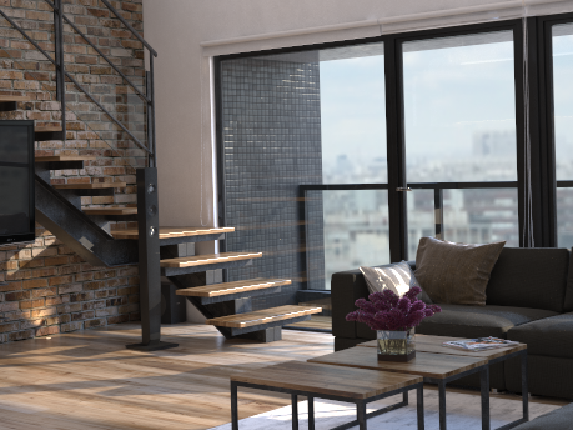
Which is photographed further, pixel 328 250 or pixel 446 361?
pixel 328 250

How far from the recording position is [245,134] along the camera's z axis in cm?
828

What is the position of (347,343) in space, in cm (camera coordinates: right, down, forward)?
(34, 71, 622)

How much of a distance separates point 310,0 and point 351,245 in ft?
5.71

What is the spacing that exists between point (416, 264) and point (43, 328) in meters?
2.93

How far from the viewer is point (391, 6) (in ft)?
24.1

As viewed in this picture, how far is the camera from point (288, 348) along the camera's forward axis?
7269 millimetres

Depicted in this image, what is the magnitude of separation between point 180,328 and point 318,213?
140cm

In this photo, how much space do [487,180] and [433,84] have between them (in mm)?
735

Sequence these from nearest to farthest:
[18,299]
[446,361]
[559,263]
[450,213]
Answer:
[446,361] < [559,263] < [450,213] < [18,299]

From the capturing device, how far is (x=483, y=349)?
491 centimetres

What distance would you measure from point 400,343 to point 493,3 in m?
3.00

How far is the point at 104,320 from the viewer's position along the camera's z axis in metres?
8.48

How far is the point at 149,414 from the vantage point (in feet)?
17.7

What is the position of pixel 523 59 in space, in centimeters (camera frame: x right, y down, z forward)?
(143, -94, 674)

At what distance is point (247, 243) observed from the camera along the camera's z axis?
27.3 feet

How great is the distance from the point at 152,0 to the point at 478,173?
313 centimetres

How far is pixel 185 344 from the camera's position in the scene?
7.52m

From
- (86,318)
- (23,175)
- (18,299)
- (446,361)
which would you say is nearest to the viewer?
(446,361)

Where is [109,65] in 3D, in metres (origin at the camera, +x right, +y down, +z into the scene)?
(-1.17, -0.98, 7.20)

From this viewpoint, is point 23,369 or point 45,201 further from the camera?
point 45,201

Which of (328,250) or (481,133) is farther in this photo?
(328,250)

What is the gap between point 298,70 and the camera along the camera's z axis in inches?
312
